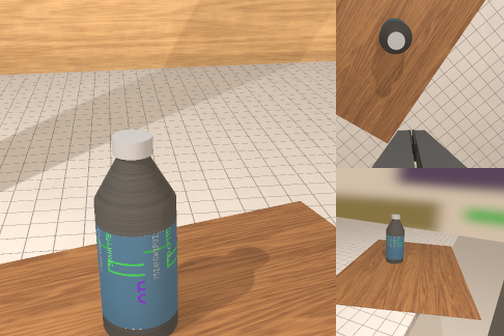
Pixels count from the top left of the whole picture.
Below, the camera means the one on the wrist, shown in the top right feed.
Tell me how far it is between the bottle @ [395, 36] and the point at [441, 79]. I need it in inches. Reply in plain English.
Answer: The estimated distance from the point at [441, 79] to the bottle @ [395, 36] is 9.2 inches.
Which has more distance from the camera: the point at [490, 102] or the bottle @ [395, 36]? Reply in plain English.
Answer: Comparing the point at [490, 102] and the bottle @ [395, 36], the more distant object is the point at [490, 102].
depth of the point at [373, 123]
I need it in inches. Reply in plain English.
Answer: The photo places the point at [373, 123] at a depth of 25.6 inches.
Need depth of the point at [470, 19] from the camera. I need it in inches. Reply in plain English.
Answer: The distance from the camera to the point at [470, 19] is 23.7 inches.
Find the distance between the point at [490, 102] and the point at [373, 123]. I need it in inches. Reply in plain English.
Answer: The segment joining the point at [490, 102] and the point at [373, 123] has a length of 11.5 inches.
Guess how far the point at [338, 103] is from the lens. I need it in inches. Reply in plain English.
Answer: The distance from the camera to the point at [338, 103] is 24.6 inches.
How far is the point at [400, 70] away from the point at [338, 103]? I need it in inches. Reply in plain English.
Answer: distance from the point at [400, 70] to the point at [338, 103] is roughly 6.8 inches
How far from the camera would you say the point at [395, 112] is? I need it in inches. Reply in plain English.
Answer: The distance between the lens and the point at [395, 112] is 25.5 inches.
